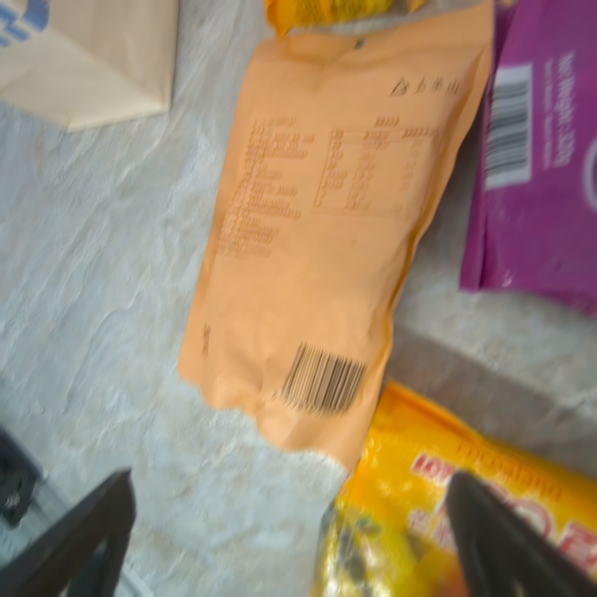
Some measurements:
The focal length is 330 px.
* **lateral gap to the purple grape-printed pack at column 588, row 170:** Right by 113 mm.
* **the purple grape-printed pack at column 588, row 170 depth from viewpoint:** 130 mm.
